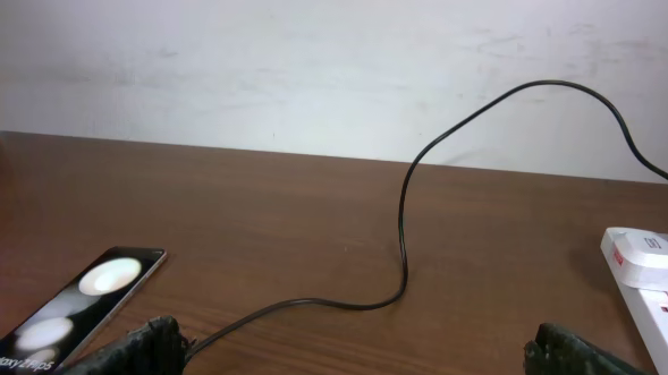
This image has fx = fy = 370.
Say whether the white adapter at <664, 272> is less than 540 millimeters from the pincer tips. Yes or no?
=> Yes
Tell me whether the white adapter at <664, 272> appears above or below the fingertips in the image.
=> Above
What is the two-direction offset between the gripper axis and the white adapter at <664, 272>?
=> Right: 252 millimeters and down: 107 millimeters
